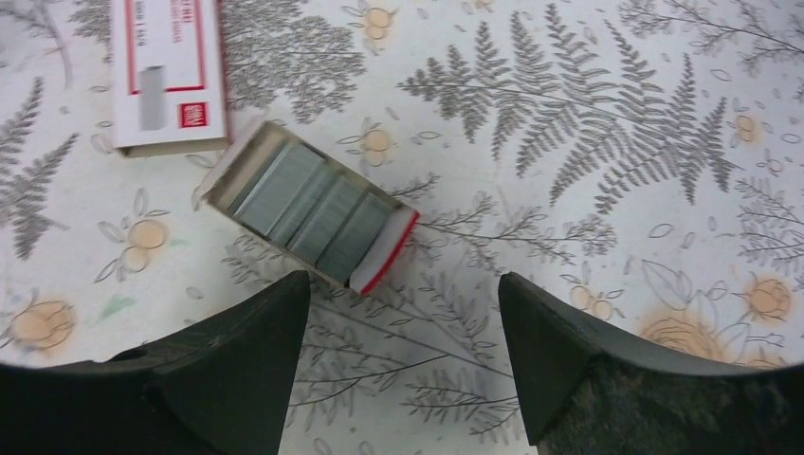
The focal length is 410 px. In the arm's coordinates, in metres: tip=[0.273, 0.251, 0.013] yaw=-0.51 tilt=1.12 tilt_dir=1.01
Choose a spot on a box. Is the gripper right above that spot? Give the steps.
Box: pixel (169, 92)
Where the gripper would land: (401, 285)
Gap right in the image ≈ -0.088 m
Gap up in the image ≈ 0.069 m
Image right, in the arm's axes = (cos(yaw), sin(yaw)) = (cos(-0.51), sin(-0.51)) = (0.873, -0.488)
Image up, in the arm's axes = (-sin(yaw), cos(yaw)) = (0.488, 0.873)
Move = gap right * image right + gap up * image up = -0.088 * (0.873, -0.488) + 0.069 * (0.488, 0.873) = (-0.043, 0.103) m
New position = tip + move = (0.273, 0.251) + (-0.043, 0.103) = (0.230, 0.354) m
Length of the move = sqrt((-0.043)^2 + 0.103^2) = 0.112 m
Lined up (within 0.02 m)? 0.112 >= 0.02, so no
